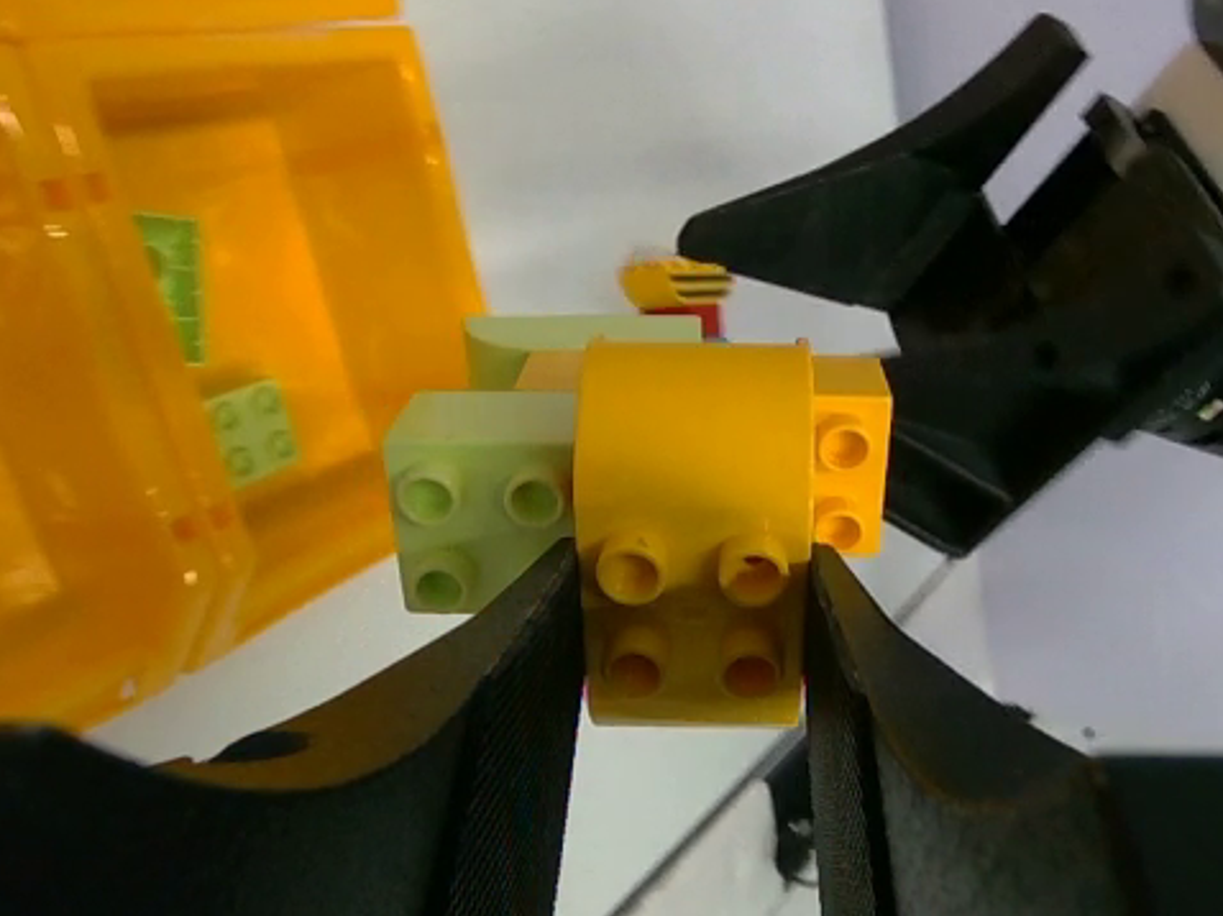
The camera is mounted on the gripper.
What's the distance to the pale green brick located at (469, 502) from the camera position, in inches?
5.6 in
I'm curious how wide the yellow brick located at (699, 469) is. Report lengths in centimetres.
3.1 cm
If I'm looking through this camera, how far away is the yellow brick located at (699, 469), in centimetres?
12.9 cm
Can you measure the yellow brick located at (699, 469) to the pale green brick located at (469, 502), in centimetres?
3.6 cm
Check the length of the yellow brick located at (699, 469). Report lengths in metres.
0.053 m
